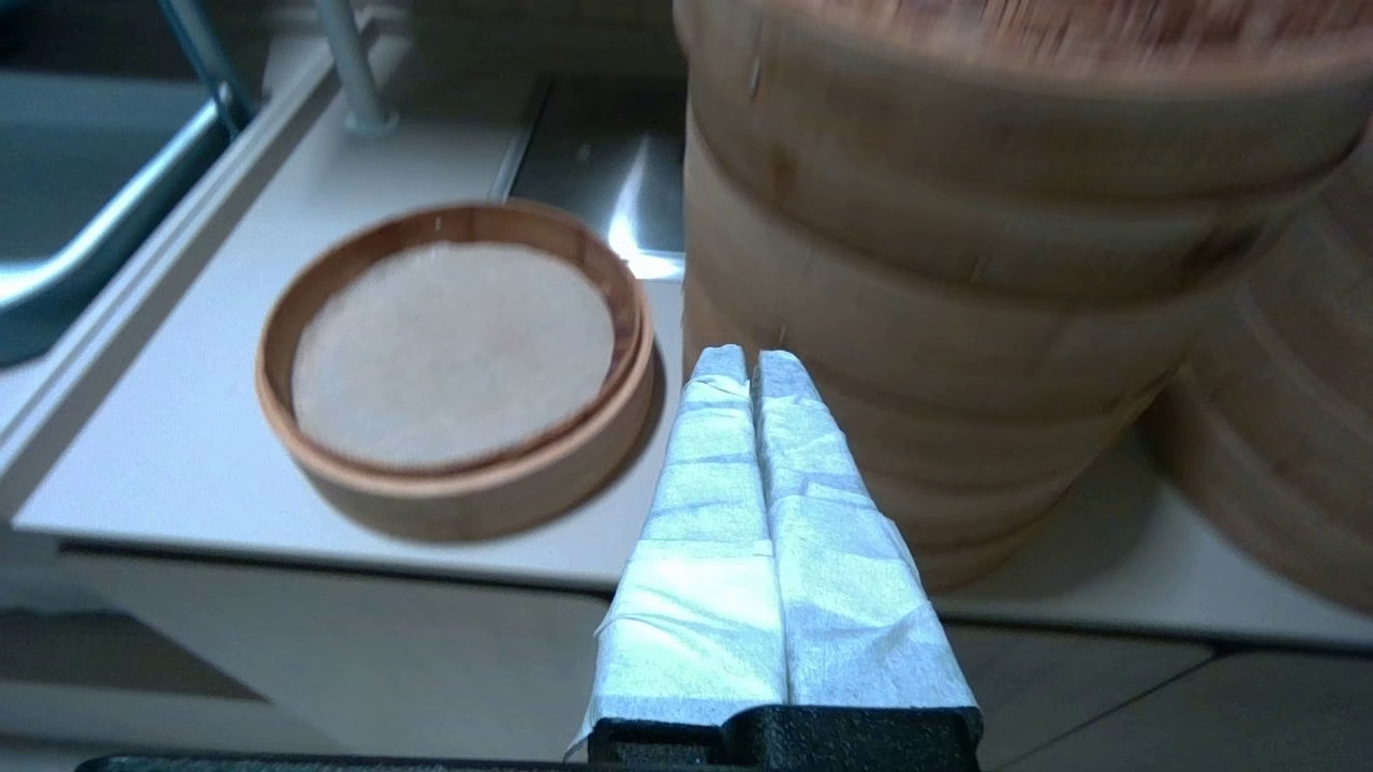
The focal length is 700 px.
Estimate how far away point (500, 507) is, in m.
0.431
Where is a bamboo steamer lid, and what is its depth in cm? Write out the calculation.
Pixel: (422, 489)
Endpoints: (255, 383), (652, 362)
Size in the image = √((652 - 255)² + (383 - 362)²) = 398 px
Real size ≈ 25.0 cm
Depth = focal length · real size / size in the image = 700 · 25.0 / 398 = 44.0 cm
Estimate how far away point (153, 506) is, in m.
0.466
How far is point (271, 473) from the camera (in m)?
0.482
